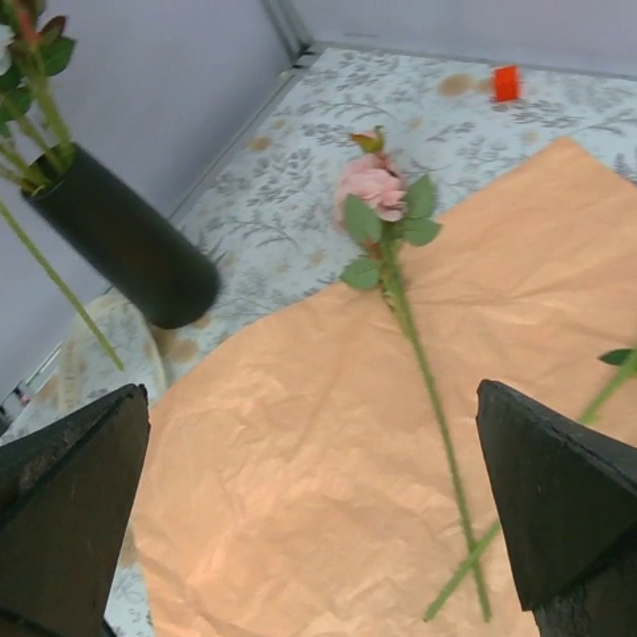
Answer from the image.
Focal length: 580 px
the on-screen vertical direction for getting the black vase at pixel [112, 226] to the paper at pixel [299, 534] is down
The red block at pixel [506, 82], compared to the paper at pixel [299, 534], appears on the right side in the image.
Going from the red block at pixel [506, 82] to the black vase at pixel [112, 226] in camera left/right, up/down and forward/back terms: 39.1 cm left, 16.6 cm down and 7.6 cm back.
